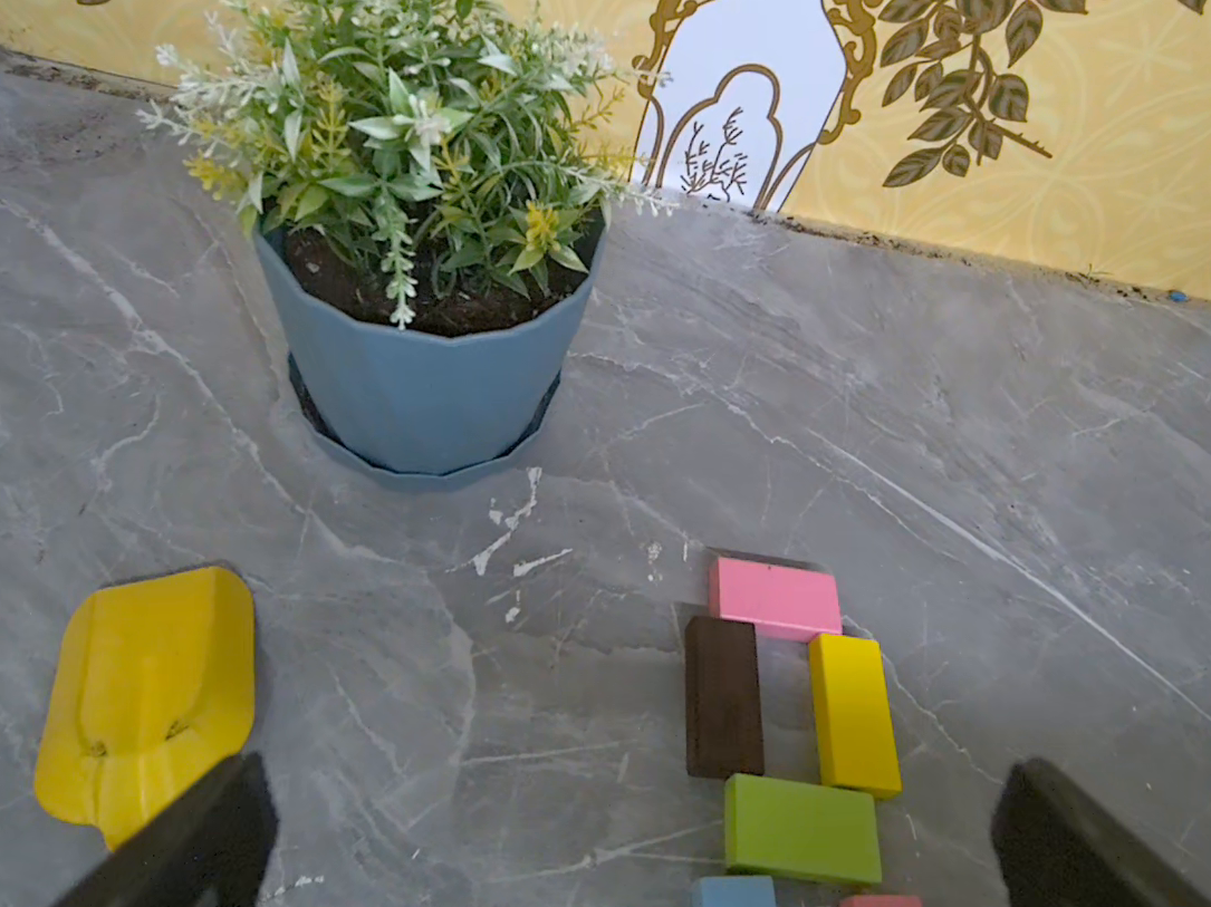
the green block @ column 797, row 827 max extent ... 6 centimetres
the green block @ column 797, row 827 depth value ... 30 centimetres
